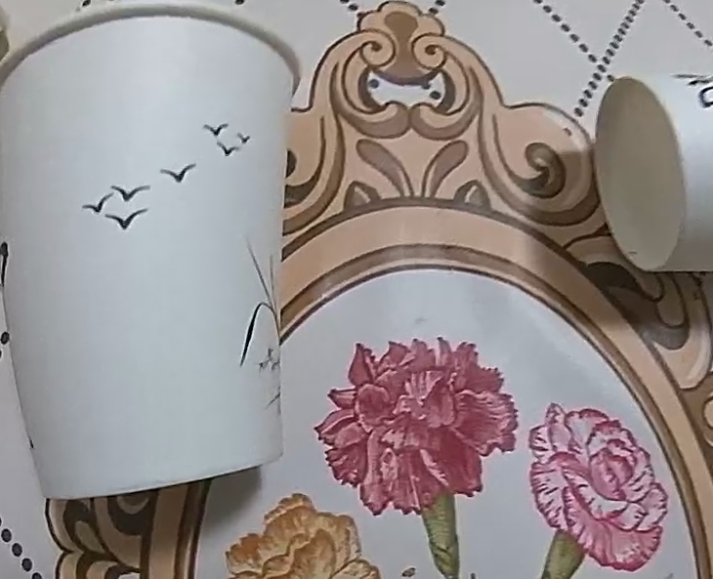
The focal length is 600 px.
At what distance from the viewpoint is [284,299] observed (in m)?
0.156

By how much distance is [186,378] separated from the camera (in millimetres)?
100

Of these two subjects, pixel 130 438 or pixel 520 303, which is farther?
pixel 520 303

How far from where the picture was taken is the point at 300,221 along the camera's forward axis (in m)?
0.163

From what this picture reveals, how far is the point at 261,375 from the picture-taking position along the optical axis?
0.367 ft

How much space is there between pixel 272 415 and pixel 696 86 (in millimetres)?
122

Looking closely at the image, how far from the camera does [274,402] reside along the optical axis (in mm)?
116

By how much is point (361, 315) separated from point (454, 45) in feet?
0.315

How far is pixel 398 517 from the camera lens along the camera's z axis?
140 millimetres

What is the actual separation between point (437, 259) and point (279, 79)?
0.215ft

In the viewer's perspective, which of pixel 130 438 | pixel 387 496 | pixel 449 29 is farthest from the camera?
pixel 449 29

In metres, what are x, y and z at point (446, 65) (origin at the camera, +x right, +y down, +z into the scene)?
(0.025, -0.072, 0.181)

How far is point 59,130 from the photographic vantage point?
3.85 inches

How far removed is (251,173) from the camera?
0.113m

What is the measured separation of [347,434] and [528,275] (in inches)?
2.56

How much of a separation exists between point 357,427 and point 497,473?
3.7cm

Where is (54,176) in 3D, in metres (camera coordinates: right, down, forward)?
(-0.054, -0.023, 0.098)

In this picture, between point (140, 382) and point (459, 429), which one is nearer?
point (140, 382)

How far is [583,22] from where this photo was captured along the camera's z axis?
191 mm

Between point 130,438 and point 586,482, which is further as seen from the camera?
point 586,482

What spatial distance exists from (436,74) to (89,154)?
0.378 feet

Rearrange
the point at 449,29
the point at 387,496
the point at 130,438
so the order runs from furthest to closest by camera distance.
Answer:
the point at 449,29 > the point at 387,496 > the point at 130,438

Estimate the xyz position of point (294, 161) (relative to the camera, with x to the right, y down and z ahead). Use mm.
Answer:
(-18, -37, 168)
